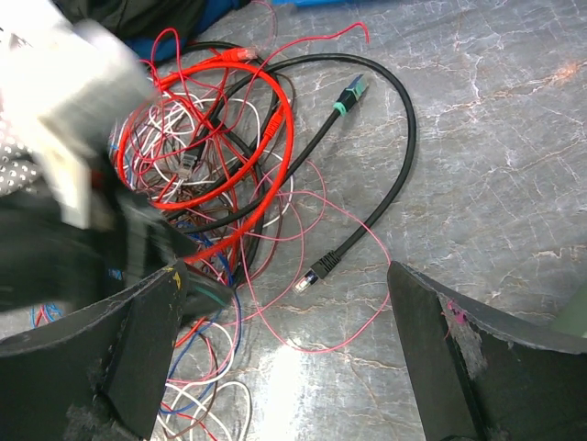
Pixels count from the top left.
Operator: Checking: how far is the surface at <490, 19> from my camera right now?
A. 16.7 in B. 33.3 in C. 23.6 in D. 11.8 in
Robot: D
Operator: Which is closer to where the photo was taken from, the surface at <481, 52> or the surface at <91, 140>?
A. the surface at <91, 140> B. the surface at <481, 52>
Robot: A
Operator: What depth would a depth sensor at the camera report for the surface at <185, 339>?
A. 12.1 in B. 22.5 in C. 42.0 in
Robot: A
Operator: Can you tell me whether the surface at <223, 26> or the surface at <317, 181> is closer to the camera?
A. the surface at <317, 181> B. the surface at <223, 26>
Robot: A
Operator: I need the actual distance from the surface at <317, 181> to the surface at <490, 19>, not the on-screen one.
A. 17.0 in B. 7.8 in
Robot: B
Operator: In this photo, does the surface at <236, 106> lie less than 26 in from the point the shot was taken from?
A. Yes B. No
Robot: A
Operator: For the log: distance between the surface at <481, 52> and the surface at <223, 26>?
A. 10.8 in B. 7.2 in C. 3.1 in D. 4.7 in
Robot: A
